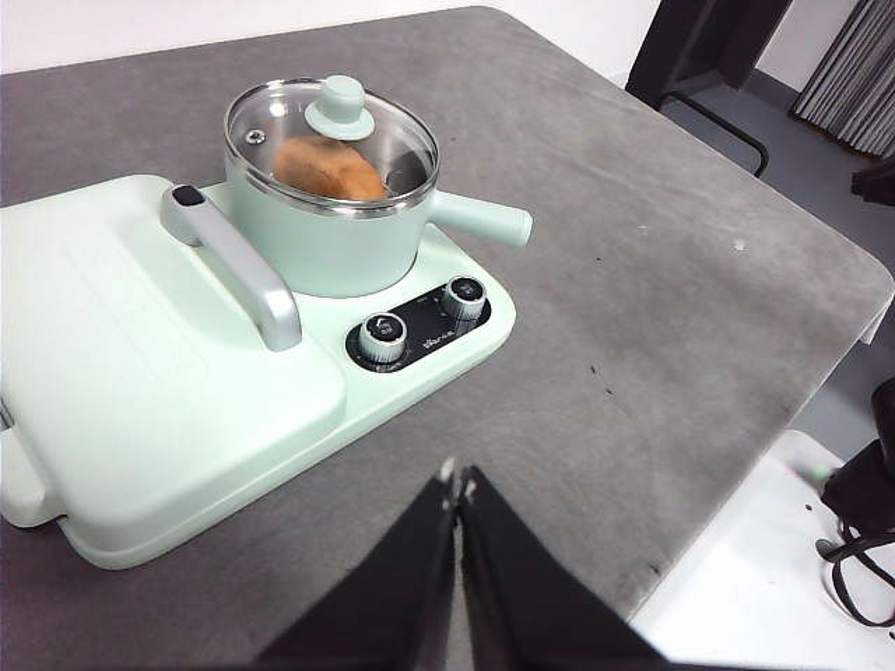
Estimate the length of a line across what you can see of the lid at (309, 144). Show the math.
True size ≈ 16.1 cm
Edge pixels: (226, 149), (434, 138)
Apparent size = sqrt((434 - 226)^2 + (149 - 138)^2) = 208 px
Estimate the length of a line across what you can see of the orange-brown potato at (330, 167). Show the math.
True size ≈ 7.9 cm
Edge pixels: (275, 154), (381, 180)
Apparent size = sqrt((381 - 275)^2 + (180 - 154)^2) = 109 px
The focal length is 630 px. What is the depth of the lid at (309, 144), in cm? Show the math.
Depth = focal length * true size / apparent size = 630 * 16.1 / 208 = 48.8 cm
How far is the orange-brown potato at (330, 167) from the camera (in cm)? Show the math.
Depth = focal length * true size / apparent size = 630 * 7.9 / 109 = 45.7 cm
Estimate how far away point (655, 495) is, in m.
0.505
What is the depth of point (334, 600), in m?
0.078
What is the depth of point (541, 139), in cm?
84.4
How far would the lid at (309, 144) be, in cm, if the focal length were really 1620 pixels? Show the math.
Depth = focal length * true size / apparent size = 1620 * 16.1 / 208 = 125.4 cm
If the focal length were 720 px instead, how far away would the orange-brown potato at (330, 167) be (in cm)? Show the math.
Depth = focal length * true size / apparent size = 720 * 7.9 / 109 = 52.2 cm
